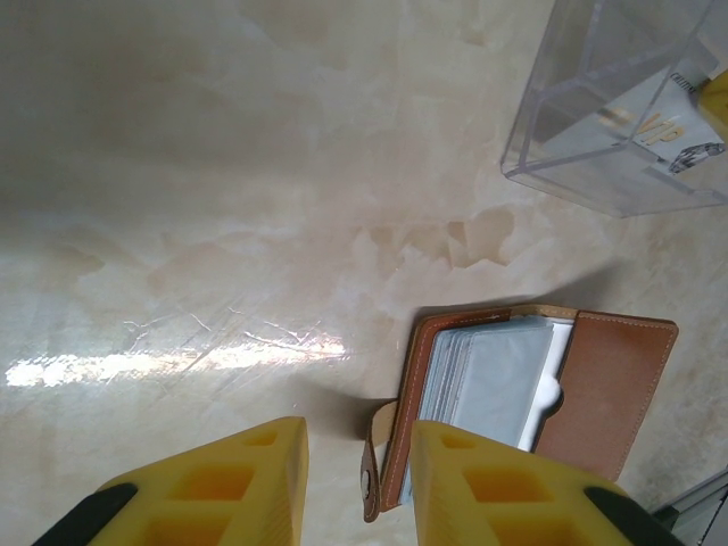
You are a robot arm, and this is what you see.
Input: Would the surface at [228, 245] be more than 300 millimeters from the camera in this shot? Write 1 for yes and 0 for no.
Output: 0
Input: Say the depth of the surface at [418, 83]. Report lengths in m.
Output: 0.151 meters
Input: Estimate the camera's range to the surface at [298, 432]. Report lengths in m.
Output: 0.083 meters
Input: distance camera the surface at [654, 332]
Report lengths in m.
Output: 0.234 meters
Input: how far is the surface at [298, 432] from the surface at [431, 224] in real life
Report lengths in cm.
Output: 11.2 centimeters
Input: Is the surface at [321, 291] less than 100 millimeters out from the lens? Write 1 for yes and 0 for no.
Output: 0
